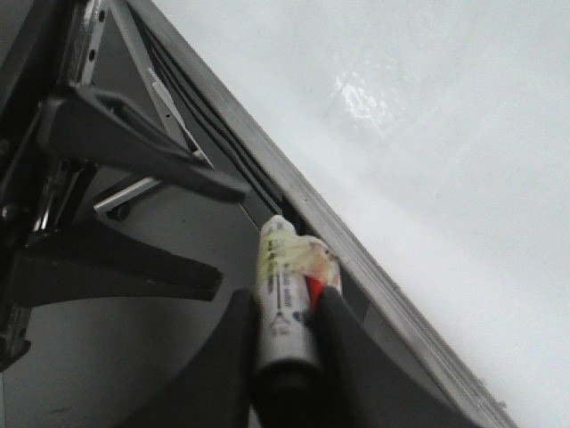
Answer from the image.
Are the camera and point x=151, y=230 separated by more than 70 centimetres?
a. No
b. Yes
b

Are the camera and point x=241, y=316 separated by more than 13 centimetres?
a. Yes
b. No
b

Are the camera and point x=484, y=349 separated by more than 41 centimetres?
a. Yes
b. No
b

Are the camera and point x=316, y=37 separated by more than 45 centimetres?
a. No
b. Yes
a

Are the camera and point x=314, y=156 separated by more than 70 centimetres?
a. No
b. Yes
a

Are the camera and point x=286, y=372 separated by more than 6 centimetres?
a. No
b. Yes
b

